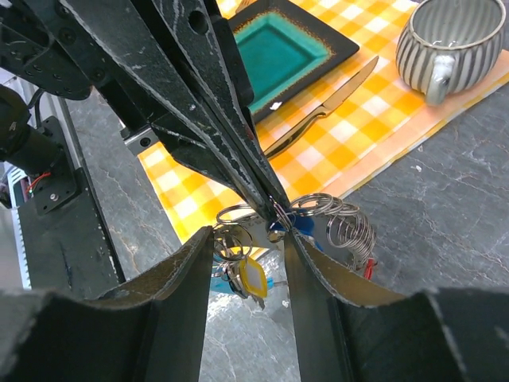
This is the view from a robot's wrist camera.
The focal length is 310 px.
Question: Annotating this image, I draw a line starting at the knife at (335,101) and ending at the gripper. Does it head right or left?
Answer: left

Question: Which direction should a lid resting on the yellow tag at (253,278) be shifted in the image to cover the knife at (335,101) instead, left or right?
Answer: right

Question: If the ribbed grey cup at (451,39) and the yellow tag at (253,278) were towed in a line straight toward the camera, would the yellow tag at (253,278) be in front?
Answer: yes

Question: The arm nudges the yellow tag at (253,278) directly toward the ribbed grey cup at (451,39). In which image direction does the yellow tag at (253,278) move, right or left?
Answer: right

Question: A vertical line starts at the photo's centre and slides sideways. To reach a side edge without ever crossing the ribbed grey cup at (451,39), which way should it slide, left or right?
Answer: left

